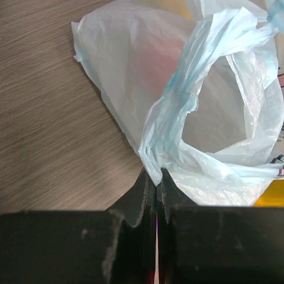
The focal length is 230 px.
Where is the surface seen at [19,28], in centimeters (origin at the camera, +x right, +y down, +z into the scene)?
(-15.7, -14.7, 31.2)

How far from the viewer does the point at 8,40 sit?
30.8cm

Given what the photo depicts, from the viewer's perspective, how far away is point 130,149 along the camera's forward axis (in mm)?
330

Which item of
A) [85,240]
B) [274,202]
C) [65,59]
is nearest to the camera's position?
[85,240]

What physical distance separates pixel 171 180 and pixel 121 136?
21.7 cm

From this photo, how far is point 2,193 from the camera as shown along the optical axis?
0.290m

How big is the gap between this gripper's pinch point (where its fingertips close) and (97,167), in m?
0.182

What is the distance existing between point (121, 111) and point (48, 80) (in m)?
0.104

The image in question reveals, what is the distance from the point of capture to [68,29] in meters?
0.326

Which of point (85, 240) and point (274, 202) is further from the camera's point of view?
point (274, 202)

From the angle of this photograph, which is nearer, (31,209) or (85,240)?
(85,240)

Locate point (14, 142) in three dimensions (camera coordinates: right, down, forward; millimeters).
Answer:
(-157, 0, 298)

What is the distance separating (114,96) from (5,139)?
0.143 metres

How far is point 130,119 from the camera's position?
0.303 metres

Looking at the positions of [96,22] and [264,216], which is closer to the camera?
[264,216]

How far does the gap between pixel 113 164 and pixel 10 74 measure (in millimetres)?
173

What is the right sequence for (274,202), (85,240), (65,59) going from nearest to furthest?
(85,240), (274,202), (65,59)

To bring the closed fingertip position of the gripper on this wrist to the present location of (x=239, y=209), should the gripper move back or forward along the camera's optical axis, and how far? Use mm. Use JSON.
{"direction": "back", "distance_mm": 115}

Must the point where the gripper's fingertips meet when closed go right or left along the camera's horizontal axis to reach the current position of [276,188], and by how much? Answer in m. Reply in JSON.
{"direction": "right", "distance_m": 0.165}

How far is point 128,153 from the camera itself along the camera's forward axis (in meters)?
0.328

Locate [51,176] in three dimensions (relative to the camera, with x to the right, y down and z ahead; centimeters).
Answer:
(-11.5, 4.4, 30.3)

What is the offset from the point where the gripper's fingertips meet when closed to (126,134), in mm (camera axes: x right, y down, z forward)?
(-29, -29, 169)

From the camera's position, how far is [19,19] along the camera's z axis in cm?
31.3

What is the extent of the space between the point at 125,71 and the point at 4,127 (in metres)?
0.165

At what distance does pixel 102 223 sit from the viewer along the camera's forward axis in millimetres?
34

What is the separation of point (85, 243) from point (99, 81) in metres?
0.307

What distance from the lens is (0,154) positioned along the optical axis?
294 millimetres
